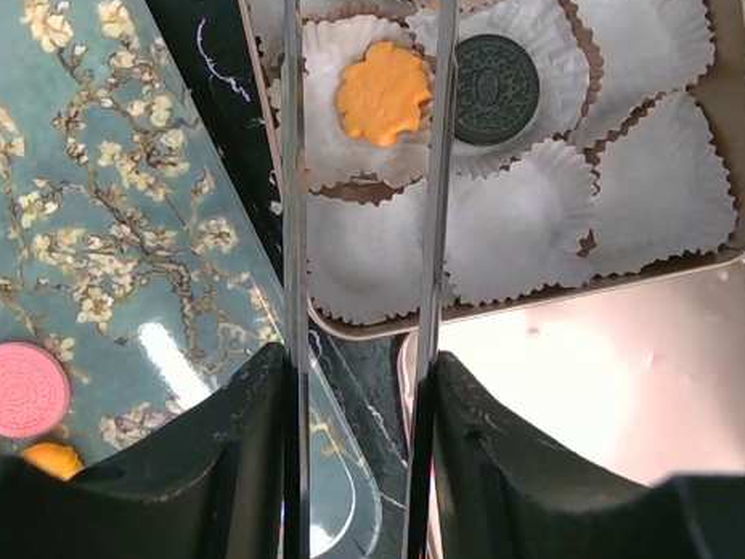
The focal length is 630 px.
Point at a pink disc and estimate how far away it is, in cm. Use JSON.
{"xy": [20, 391], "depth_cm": 28.0}
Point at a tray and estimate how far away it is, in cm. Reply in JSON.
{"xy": [662, 379], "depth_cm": 30.7}
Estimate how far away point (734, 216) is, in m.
0.259
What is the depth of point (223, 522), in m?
0.072
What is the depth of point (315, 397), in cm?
29.4
